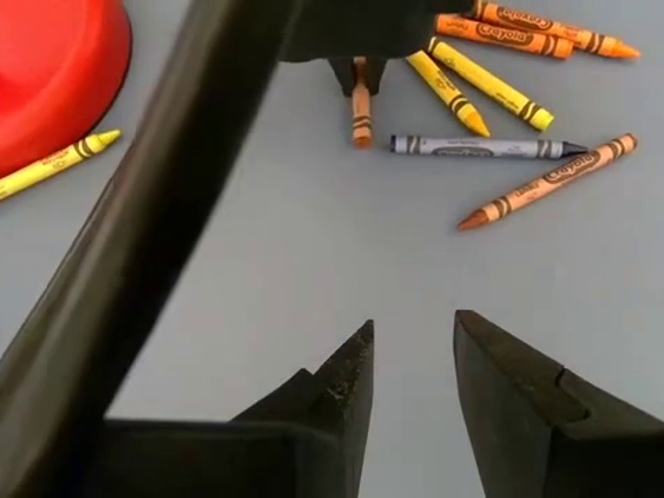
Operator: whats closer to the camera the spot at [328, 237] or the spot at [547, 454]
Robot: The spot at [547, 454].
Operator: Depth estimate for the spot at [646, 231], please.
Robot: About 188 millimetres.
Operator: Work out how far the spot at [321, 222] is from the camera's viewpoint.
Robot: About 209 millimetres.
Operator: Tell me how far it is between the spot at [130, 408] and the spot at [328, 237].
Robot: About 113 millimetres.
